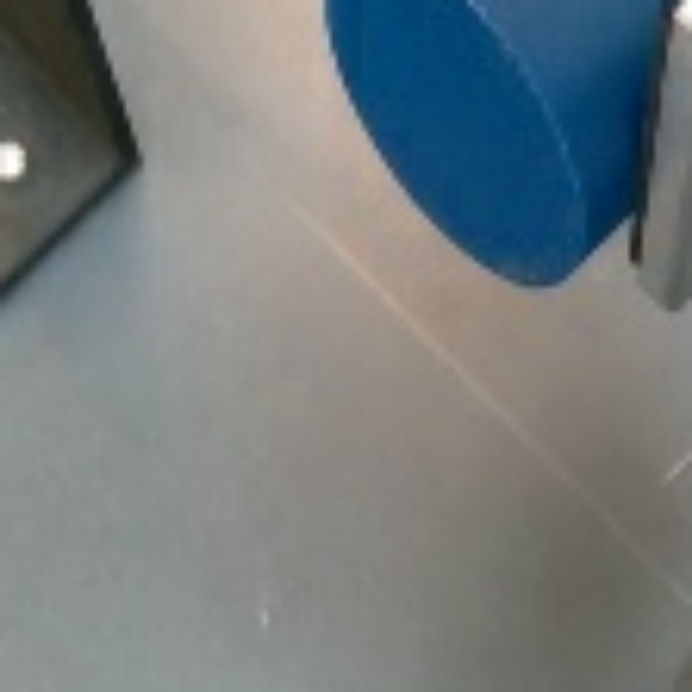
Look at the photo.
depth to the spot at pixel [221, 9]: 358 millimetres
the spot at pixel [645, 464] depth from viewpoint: 265 millimetres
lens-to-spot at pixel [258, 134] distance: 332 millimetres
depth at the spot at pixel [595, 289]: 290 millimetres
